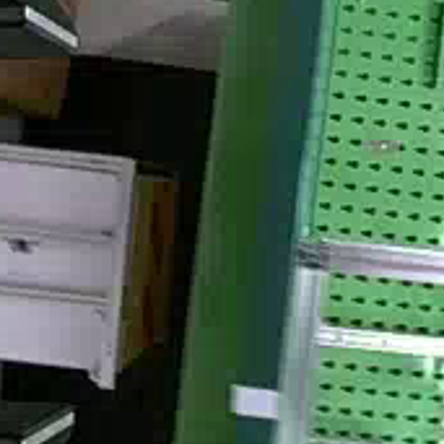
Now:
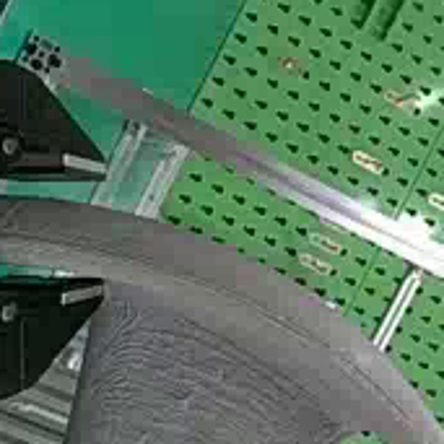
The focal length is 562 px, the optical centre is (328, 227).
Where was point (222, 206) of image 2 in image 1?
[370, 292]
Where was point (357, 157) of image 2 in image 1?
out of view
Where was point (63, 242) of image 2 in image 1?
moved
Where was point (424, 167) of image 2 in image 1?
out of view
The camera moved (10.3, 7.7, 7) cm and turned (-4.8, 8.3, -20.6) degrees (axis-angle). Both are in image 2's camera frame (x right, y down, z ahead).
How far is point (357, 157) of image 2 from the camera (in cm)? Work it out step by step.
In image 1: out of view, so can't triangulate
Estimated depth: about 122.1 cm
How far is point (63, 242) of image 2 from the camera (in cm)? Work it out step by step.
In image 1: it moved, so can't triangulate
Estimated depth: about 13.4 cm
